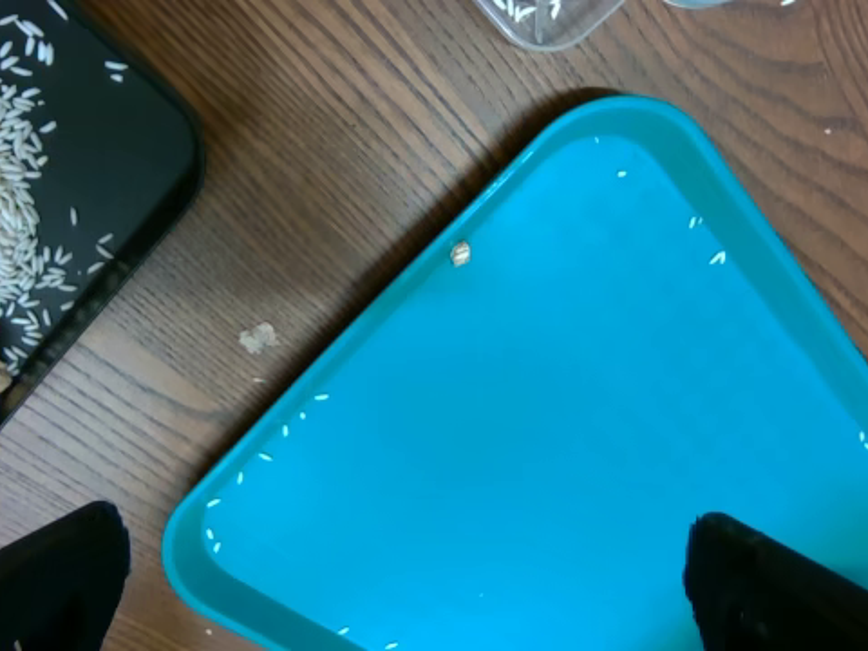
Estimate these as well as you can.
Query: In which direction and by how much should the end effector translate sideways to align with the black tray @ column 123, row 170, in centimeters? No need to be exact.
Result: It comes to 10 cm left.
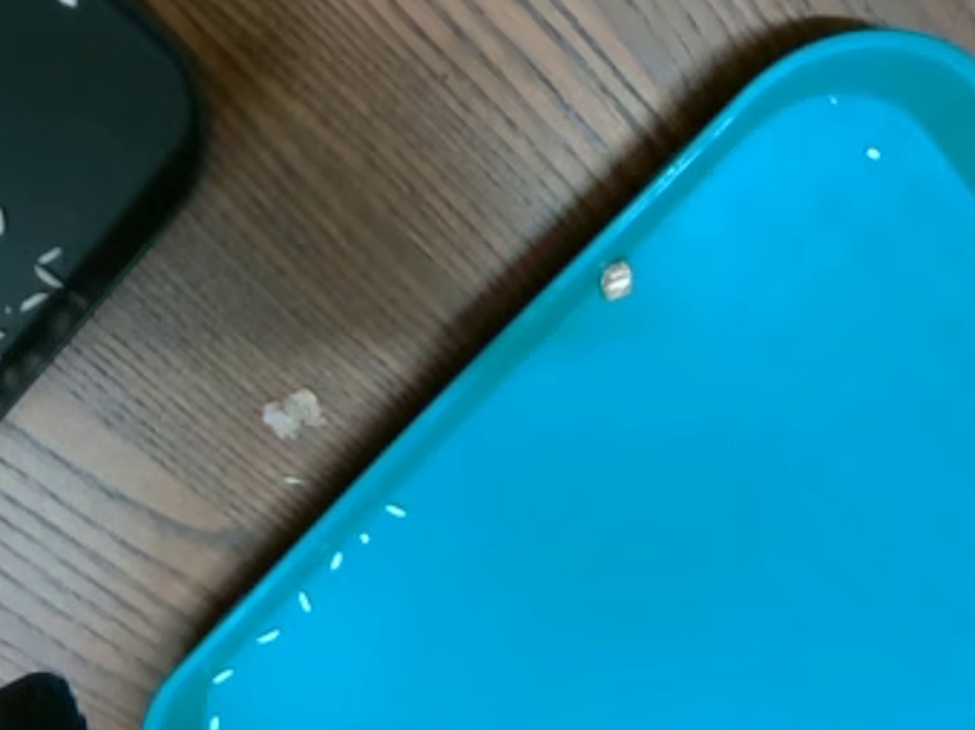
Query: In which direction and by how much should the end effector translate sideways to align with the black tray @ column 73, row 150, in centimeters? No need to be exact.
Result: It comes to 10 cm left.
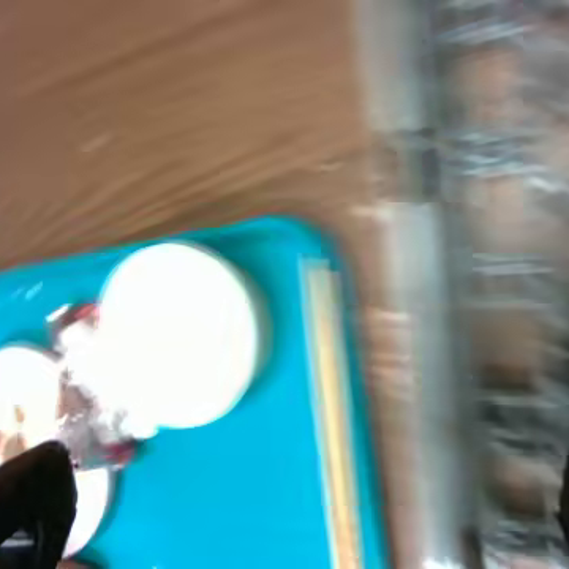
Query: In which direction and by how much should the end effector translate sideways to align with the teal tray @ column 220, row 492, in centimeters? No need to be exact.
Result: It comes to 7 cm left.
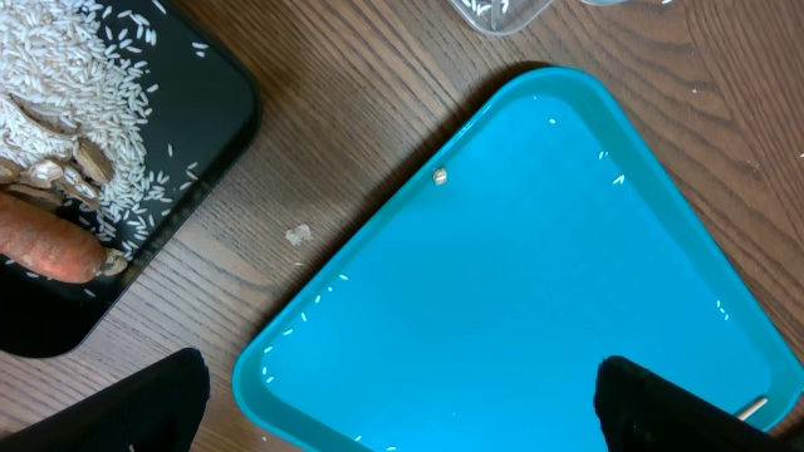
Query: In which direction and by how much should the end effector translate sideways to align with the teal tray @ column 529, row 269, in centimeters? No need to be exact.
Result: It comes to 9 cm right.
